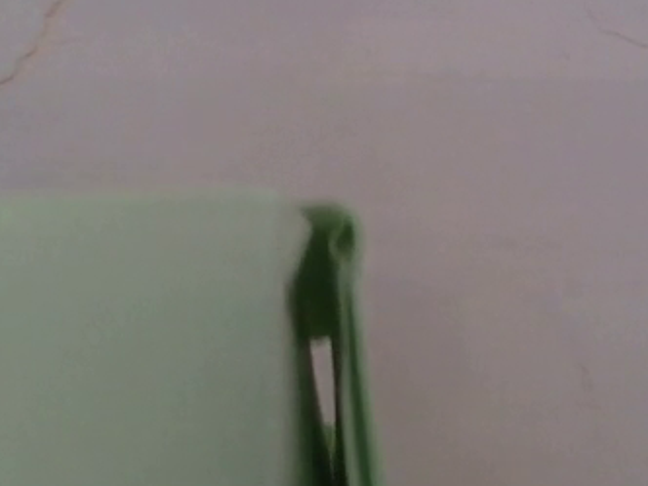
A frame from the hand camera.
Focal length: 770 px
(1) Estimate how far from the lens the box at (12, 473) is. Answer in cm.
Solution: Roughly 13.0 centimeters.
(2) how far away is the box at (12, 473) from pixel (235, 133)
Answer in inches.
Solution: Looks like 2.7 inches.
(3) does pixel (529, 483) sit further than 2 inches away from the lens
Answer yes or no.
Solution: yes
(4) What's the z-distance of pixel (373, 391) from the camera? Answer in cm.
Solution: That's 12.7 centimeters.
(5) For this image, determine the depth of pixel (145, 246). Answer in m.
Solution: Approximately 0.139 meters.
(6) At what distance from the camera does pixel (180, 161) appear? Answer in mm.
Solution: 135 millimeters or so.
